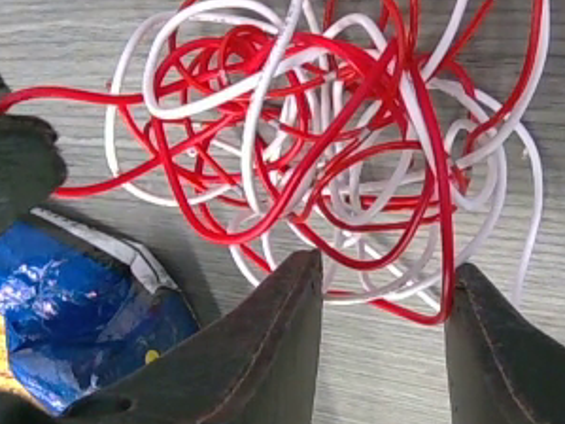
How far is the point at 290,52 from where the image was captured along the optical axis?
0.437 ft

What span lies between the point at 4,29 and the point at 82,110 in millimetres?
29

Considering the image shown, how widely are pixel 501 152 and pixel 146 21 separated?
0.087m

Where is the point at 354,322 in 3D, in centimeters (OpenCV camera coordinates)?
(2.1, 3.1, 21.3)

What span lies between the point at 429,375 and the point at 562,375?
13.0 centimetres

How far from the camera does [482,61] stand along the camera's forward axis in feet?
0.465

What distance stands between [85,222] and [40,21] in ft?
0.234

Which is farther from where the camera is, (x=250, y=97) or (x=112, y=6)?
(x=112, y=6)

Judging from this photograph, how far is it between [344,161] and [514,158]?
36 millimetres

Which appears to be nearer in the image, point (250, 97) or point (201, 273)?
point (250, 97)

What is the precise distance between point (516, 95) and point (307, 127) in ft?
0.142

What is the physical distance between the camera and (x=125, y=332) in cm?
20.8

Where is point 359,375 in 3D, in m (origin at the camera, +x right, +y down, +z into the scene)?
(0.024, 0.050, 0.227)

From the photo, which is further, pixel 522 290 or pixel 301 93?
pixel 522 290

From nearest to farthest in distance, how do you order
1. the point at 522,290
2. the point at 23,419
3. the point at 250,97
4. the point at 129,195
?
1. the point at 23,419
2. the point at 250,97
3. the point at 522,290
4. the point at 129,195

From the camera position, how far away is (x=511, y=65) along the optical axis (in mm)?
139

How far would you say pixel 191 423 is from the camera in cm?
7.1

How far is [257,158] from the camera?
160mm

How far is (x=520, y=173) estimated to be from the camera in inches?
6.04

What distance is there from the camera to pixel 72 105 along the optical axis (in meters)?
0.214

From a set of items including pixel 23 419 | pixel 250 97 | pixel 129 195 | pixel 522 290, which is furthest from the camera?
pixel 129 195

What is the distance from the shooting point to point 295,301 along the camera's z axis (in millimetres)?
117

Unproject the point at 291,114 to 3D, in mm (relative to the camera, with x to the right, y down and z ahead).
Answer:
(2, -20, 153)
